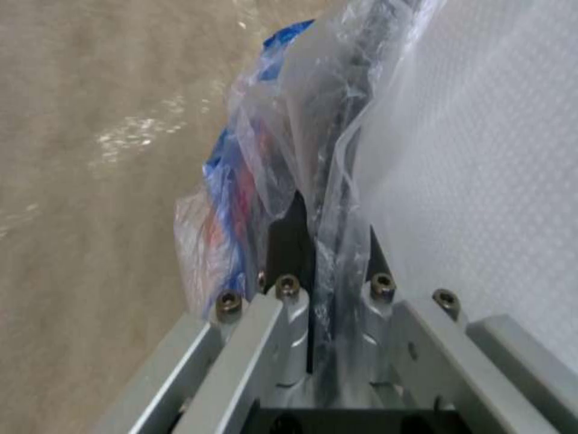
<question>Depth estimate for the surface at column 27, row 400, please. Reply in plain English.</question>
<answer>The surface at column 27, row 400 sits about 357 millimeters away.</answer>
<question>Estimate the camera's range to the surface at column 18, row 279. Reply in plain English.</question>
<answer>Close to 363 millimeters.</answer>
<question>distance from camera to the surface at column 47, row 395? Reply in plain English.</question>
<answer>365 millimeters, roughly.</answer>
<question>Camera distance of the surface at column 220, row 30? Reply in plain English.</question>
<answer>That's 501 millimeters.</answer>
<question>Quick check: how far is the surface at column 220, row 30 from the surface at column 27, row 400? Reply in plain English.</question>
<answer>Just about 474 millimeters.</answer>
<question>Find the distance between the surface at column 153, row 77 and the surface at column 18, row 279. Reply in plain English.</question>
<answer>Just about 267 millimeters.</answer>
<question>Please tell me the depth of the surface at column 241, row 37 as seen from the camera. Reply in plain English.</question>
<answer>516 millimeters.</answer>
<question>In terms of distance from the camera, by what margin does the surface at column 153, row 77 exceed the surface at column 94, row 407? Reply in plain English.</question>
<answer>Approximately 65 millimeters.</answer>
